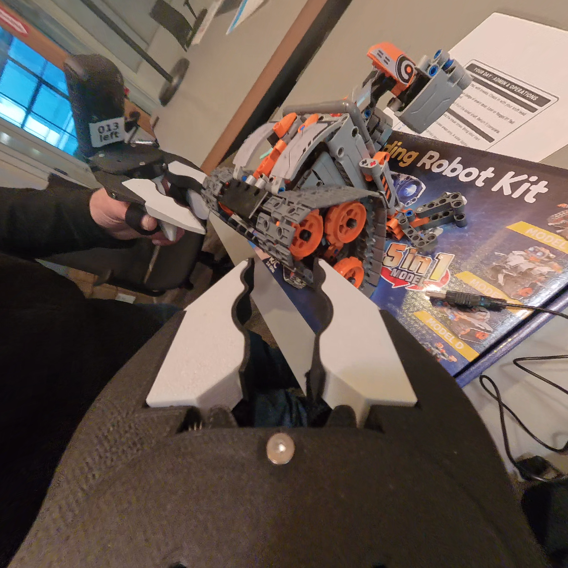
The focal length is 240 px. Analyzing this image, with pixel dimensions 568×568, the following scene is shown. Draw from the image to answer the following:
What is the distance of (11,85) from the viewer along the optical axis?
11.928 ft

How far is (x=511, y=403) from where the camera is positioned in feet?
0.61

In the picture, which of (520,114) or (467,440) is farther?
(520,114)

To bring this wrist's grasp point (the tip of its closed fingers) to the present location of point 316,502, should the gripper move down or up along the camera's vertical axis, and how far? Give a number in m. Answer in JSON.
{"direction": "down", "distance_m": 0.054}

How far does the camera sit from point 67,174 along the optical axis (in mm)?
3320

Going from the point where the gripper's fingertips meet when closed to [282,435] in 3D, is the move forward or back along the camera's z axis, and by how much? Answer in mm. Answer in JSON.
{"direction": "back", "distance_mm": 101}

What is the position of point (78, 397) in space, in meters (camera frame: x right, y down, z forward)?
(-0.209, 0.115, 0.243)

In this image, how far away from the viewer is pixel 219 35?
0.92 metres

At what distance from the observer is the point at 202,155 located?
0.61 metres

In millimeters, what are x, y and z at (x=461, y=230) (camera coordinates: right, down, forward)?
(144, -43, 193)

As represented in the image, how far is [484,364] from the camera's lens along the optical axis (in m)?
0.16

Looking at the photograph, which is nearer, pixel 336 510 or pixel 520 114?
pixel 336 510

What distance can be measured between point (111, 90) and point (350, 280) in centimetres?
29.2

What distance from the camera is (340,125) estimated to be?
6.19 inches

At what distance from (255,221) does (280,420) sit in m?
0.50

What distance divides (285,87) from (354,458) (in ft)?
2.48

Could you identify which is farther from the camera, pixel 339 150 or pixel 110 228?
pixel 110 228

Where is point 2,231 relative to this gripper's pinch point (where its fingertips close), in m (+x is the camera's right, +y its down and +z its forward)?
(-0.366, -0.053, 0.157)

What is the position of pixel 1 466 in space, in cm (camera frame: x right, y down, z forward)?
(-21.5, 13.9, 18.2)

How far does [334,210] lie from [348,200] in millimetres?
13

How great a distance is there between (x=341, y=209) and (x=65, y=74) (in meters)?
0.28

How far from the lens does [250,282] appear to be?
0.424 feet

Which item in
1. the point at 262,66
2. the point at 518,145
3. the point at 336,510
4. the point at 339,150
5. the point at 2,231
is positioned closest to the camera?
the point at 336,510

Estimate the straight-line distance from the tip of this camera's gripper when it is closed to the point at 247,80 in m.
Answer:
0.64

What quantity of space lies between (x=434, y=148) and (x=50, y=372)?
0.44m

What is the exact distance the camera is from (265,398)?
1.755 feet

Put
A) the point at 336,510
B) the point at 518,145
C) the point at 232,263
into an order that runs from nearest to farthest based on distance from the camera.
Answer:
1. the point at 336,510
2. the point at 518,145
3. the point at 232,263
